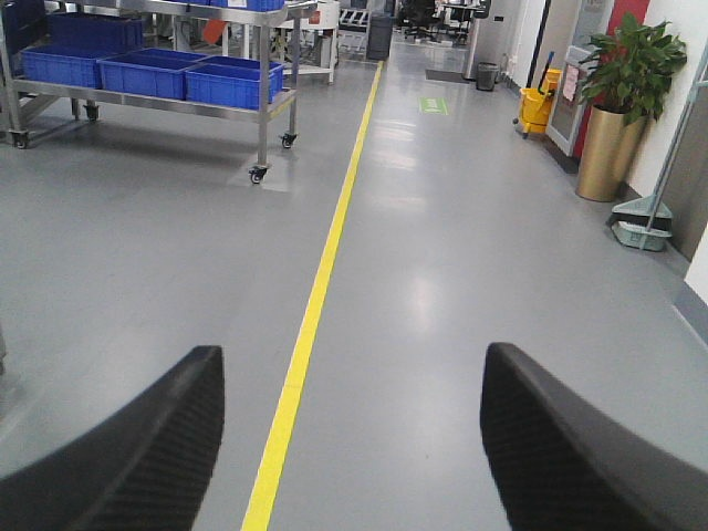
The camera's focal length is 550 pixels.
Let me know whether the surface at (x=648, y=454) is farther from the camera than 0.1 metres.
A) Yes
B) No
B
Estimate depth: the surface at (x=145, y=228).
A) 1.2 metres
B) 1.7 metres
C) 3.5 metres
D) 2.4 metres
D
Is the surface at (x=95, y=412) or is the surface at (x=625, y=332) the farther one from the camera?
A) the surface at (x=625, y=332)
B) the surface at (x=95, y=412)
A
Tell me the distance from the camera to the surface at (x=439, y=178).
A) 2.0 metres
B) 6.2 metres
C) 3.5 metres
D) 10.8 metres
C
